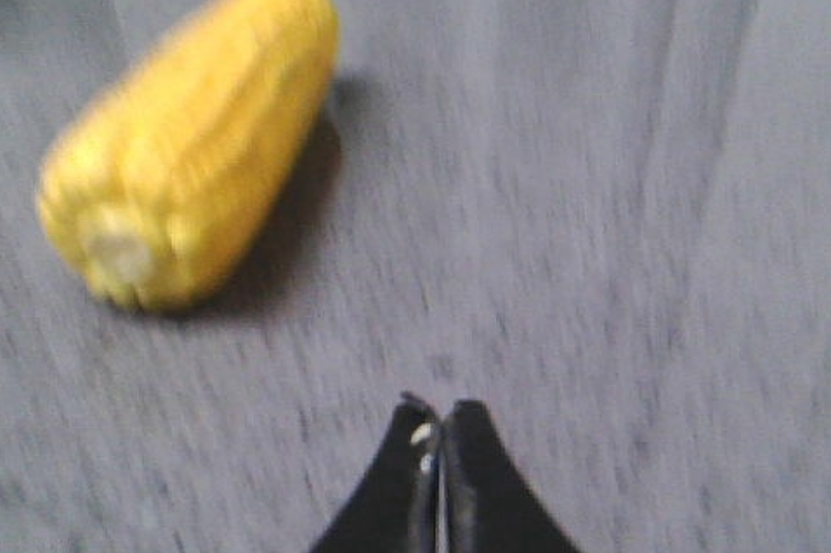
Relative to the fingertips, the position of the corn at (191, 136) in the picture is higher.
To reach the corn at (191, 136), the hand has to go left.
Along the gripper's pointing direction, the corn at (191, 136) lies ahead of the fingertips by 10.7 cm.
